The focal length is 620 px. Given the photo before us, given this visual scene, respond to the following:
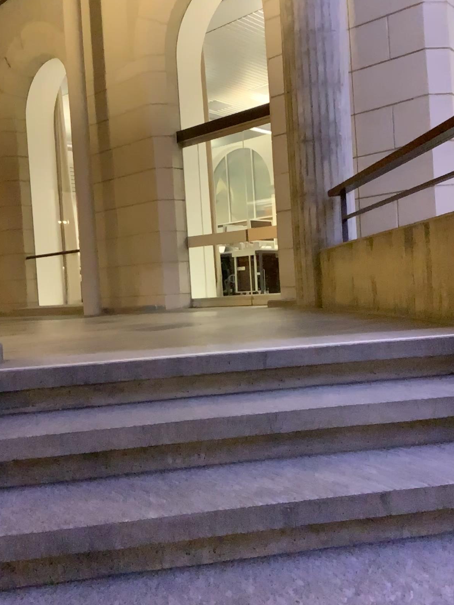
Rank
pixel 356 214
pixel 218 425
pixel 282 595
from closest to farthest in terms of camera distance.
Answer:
pixel 282 595 < pixel 218 425 < pixel 356 214

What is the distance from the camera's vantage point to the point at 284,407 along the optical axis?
6.25 feet

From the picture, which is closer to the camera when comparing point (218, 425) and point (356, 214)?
point (218, 425)

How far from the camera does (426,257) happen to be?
9.96 feet

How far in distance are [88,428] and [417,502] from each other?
0.95m

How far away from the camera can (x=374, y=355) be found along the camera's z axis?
2278 millimetres

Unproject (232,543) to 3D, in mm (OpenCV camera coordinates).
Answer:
(16, 615, 1583)

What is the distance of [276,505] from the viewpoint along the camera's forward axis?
1.56m

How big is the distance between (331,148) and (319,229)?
0.66 metres

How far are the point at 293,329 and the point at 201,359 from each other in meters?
0.66

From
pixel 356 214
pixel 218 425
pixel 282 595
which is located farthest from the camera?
pixel 356 214

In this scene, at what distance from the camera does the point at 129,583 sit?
1476 mm

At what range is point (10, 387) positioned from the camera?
2.11 meters

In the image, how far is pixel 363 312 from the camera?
3.84 m

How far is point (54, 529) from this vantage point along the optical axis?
1495 millimetres

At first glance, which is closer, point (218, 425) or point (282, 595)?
point (282, 595)

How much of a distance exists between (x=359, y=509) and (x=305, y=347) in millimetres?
756

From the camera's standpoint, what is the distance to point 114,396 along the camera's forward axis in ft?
6.89

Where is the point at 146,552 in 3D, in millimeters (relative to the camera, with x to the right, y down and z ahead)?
(-202, 627, 1564)

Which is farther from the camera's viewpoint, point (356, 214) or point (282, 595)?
point (356, 214)

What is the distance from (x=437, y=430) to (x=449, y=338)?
44cm

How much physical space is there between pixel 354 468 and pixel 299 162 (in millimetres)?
3576

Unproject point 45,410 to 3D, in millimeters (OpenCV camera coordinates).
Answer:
(-589, 351, 2022)
